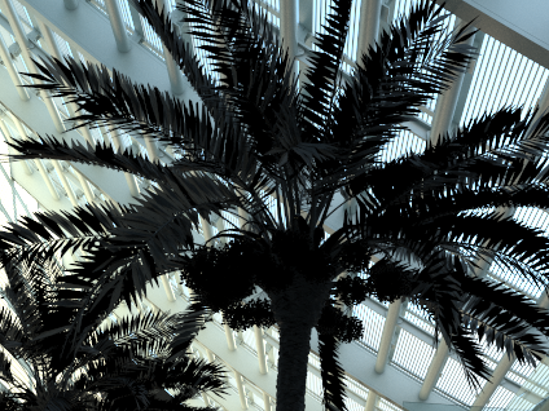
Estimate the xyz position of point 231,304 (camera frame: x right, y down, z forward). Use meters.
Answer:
(-0.35, 0.78, 9.15)

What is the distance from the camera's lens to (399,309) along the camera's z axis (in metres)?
17.5

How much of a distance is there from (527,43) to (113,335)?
752cm

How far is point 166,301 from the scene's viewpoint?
91.7ft

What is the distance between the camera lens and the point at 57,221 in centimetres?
953

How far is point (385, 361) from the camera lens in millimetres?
20112

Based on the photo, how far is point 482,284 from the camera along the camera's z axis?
357 inches

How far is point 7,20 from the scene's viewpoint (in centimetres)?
2040

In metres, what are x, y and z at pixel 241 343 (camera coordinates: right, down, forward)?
(-0.83, 3.33, 27.91)

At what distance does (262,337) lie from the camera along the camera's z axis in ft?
80.3

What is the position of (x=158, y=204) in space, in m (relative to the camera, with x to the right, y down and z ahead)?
(-0.78, 0.01, 7.89)

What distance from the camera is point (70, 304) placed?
8164mm

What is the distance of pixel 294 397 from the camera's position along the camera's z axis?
889 centimetres

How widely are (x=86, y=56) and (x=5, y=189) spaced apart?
40.1 feet
